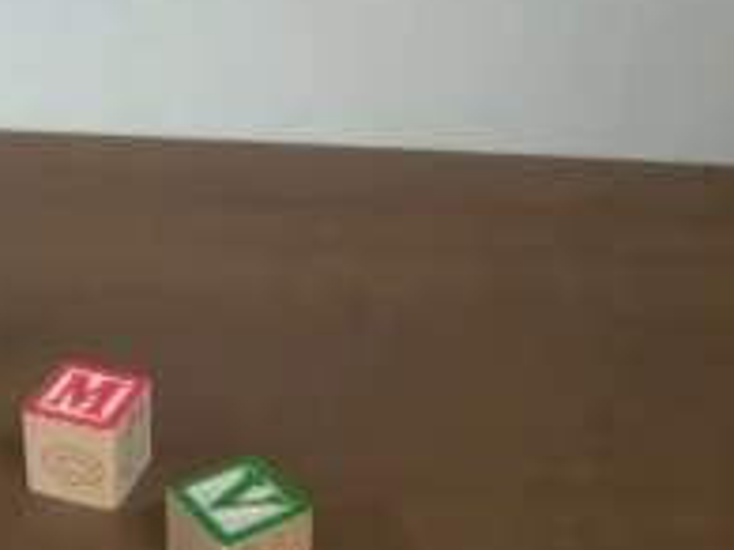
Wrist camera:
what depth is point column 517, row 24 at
606 millimetres.
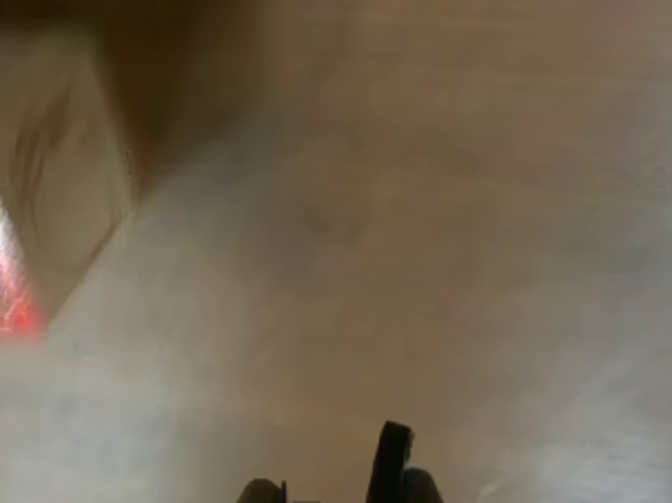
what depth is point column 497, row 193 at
101 millimetres.
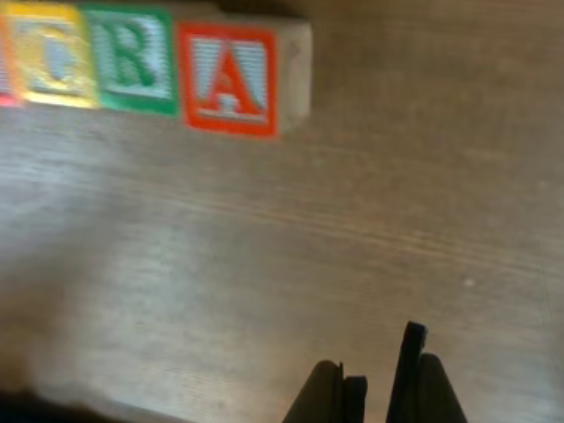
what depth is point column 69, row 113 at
202 millimetres.
